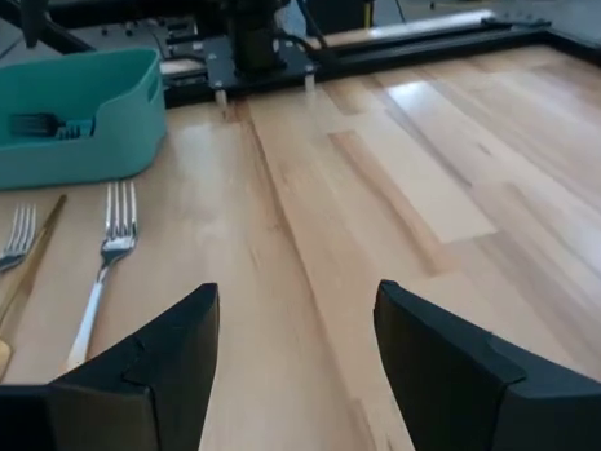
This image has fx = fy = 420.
**Work out how far pixel (x=145, y=372) is from the camera's viewpoint. (in centimeters) Leave out the unit.**
5.9

**What's the camera depth reading for pixel (x=389, y=432)? (in centimeters) Leave out the unit.**
19.3

**distance camera pixel (x=414, y=12)
(in centimeters) Leave out the unit.**
348.1

**How far is pixel (x=206, y=209) from where the picture was taken? (in centimeters) Leave out the unit.**
33.0

**Pick the nearer of pixel (x=206, y=370) and pixel (x=137, y=202).**
pixel (x=206, y=370)

